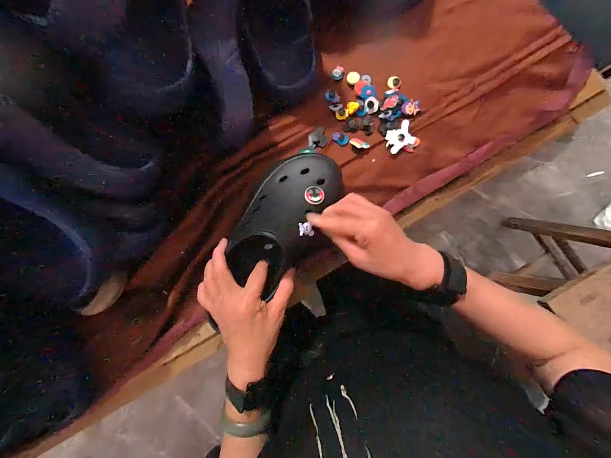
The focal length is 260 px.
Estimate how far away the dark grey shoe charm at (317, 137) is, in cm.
41.9
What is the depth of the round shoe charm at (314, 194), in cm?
34.4
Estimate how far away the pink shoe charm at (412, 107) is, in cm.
41.6
